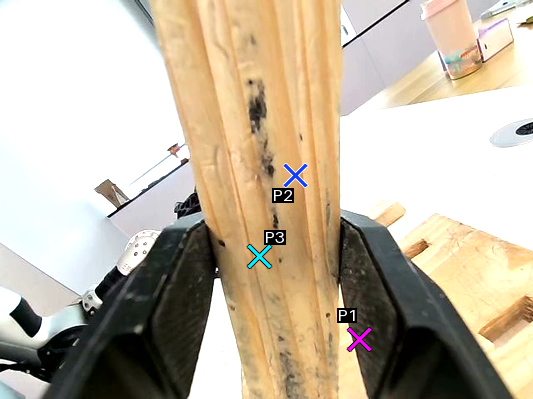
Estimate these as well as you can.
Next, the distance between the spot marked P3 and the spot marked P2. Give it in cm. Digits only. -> 2.8
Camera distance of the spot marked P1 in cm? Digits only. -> 6.9
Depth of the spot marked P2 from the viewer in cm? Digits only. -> 6.8
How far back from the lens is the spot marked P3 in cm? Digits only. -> 7.7
